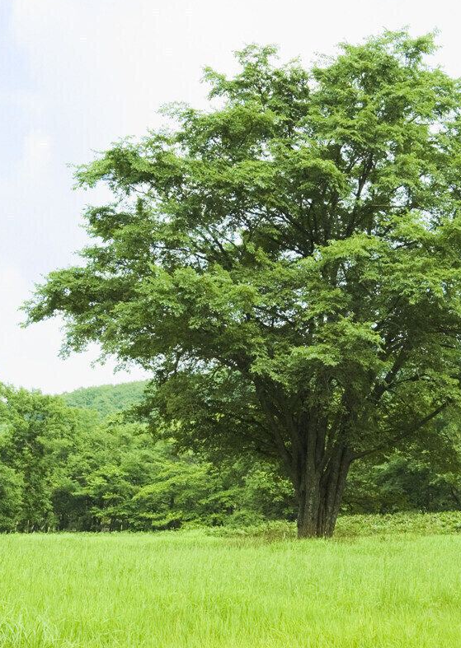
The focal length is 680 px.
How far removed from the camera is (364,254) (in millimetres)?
17737

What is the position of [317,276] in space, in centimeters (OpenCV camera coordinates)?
(235, -122, 1811)

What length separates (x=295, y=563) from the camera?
9571 mm

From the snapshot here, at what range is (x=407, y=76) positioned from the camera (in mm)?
21278

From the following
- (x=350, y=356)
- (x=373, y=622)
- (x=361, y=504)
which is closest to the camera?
(x=373, y=622)

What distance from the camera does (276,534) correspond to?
24009 millimetres

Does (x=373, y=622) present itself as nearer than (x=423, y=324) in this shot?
Yes

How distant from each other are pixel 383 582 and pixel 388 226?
47.0 feet

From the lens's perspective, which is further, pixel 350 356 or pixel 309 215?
pixel 309 215

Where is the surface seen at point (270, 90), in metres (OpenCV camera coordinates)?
(1.39, -7.36, 22.83)

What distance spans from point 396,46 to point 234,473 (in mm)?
20025

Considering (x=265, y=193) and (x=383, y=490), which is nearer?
(x=265, y=193)

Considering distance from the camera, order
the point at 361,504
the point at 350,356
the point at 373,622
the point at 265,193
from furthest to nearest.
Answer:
the point at 361,504 > the point at 265,193 > the point at 350,356 > the point at 373,622

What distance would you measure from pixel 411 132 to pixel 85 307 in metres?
10.5

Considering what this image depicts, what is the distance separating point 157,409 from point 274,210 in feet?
24.8

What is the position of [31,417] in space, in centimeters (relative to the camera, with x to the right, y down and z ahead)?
(-1498, 734, 5366)

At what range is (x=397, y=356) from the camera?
19.4m

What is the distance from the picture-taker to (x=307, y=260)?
58.5 feet

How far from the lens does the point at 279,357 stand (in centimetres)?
1724

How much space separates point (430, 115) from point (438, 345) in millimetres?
7318

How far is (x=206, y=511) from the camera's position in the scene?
6206cm

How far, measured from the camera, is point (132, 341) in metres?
19.7

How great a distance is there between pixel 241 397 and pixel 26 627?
17.7m
